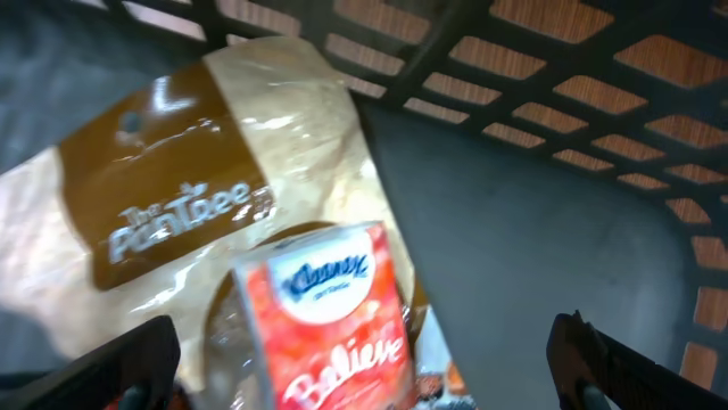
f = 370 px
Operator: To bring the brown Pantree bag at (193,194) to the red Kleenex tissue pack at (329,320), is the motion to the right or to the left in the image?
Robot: right
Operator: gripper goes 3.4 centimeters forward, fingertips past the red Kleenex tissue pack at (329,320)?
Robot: yes
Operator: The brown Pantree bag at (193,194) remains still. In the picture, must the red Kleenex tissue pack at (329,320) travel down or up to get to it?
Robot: up
